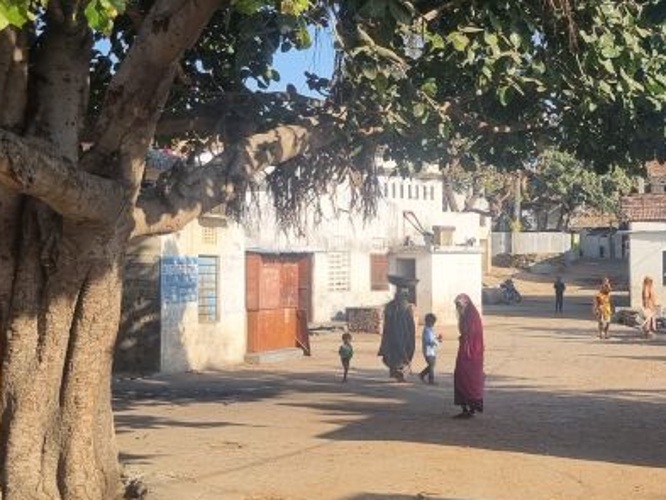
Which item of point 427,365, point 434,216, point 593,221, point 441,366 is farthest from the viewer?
point 593,221

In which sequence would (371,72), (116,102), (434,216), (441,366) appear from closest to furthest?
(116,102) < (371,72) < (441,366) < (434,216)

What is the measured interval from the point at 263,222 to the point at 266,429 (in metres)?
15.0

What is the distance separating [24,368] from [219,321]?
599 inches

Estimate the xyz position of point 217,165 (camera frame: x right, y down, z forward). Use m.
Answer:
(-0.96, -0.73, 10.40)

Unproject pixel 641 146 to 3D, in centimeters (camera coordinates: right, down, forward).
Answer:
(340, -114, 1291)

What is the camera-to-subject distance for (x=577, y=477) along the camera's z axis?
10566 mm

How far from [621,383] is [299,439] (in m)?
8.49

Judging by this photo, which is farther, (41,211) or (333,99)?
(333,99)

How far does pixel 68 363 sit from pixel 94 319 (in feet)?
1.21

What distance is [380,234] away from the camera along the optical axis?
38184 millimetres

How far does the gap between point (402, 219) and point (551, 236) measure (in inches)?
1134

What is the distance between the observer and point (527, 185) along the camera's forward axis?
57506mm

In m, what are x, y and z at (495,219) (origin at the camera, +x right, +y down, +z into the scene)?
(8.83, -1.64, 64.62)

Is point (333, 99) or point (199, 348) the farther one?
point (199, 348)

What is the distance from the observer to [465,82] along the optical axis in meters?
11.8

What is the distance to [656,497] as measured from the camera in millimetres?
9530

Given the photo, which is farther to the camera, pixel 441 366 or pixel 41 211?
pixel 441 366

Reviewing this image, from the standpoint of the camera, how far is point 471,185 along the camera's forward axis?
50.7 meters

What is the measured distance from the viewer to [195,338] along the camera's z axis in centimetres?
2298

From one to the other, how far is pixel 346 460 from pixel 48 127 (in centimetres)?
452

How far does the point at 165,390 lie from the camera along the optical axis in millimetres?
19260

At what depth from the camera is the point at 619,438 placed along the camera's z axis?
13124 mm
